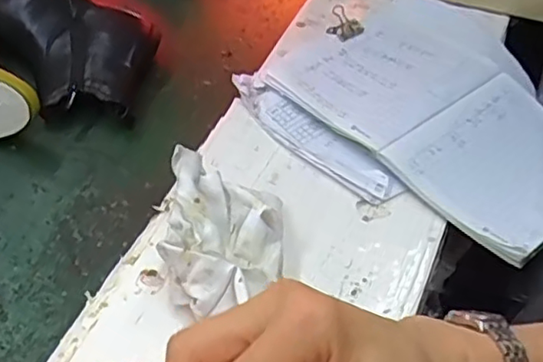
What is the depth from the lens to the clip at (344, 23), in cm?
68.3
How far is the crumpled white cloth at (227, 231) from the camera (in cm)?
49.0
